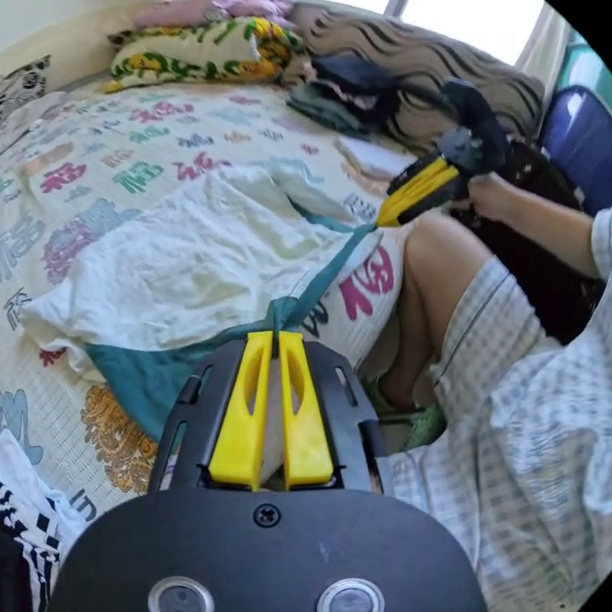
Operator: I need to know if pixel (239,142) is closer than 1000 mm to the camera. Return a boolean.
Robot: True
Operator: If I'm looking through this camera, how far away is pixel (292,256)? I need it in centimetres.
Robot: 39.4 cm.
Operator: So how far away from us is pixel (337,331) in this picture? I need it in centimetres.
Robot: 36.3 cm.
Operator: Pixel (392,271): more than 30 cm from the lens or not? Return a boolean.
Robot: True
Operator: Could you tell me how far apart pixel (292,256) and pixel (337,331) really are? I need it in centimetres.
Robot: 14.3 cm.
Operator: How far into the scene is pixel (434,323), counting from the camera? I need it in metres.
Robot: 0.460 m.
